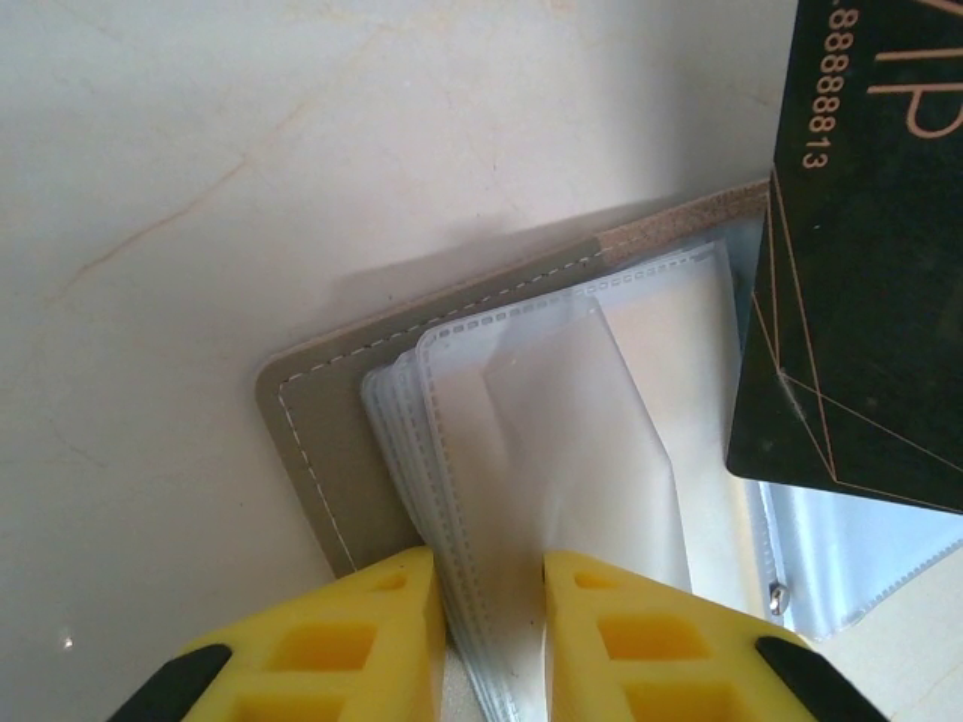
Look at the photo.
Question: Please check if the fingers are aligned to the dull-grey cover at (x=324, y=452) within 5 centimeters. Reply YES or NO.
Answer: YES

